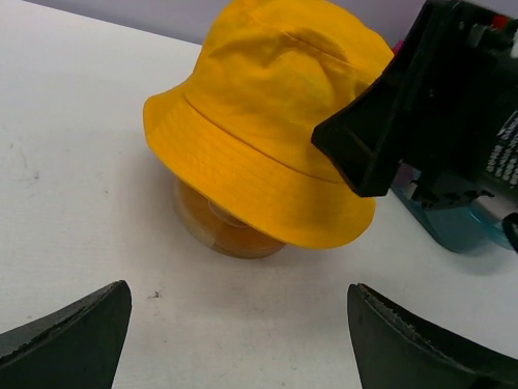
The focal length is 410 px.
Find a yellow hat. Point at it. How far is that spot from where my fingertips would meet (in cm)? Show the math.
Where the fingertips would meet: at (240, 290), depth ≈ 14.9 cm
Yellow hat: at (287, 57), depth ≈ 27.6 cm
Forward = object depth − fingertip depth = 27.6 − 14.9 = 12.7 cm
Right of the fingertips ≈ 2.8 cm
Down from the fingertips ≈ -14.3 cm
Straight-line distance = √(forward² + right² + down²) = √(12.7² + 2.8² + (-14.3)²) = 19.3 cm
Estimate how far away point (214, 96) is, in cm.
30.1
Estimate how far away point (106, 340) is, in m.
0.12
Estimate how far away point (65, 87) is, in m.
0.47
